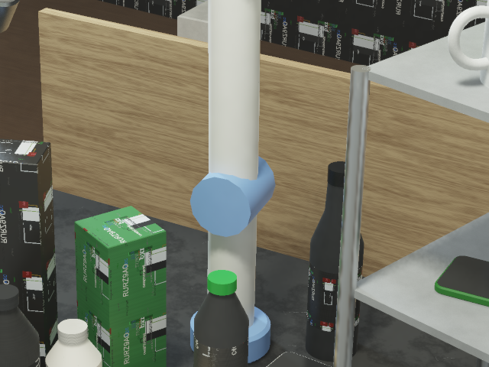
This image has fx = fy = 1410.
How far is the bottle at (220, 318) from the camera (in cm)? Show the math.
True size ≈ 5.6 cm
Edge pixels: (194, 318), (248, 318)
Size in the image = 248 - 194 = 54 px
Distance = focal length × true size / size in the image = 1410 × 5.6 / 54 = 146.2 cm
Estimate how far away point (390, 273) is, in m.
1.34
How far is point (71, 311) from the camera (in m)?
1.70
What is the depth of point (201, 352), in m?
1.46
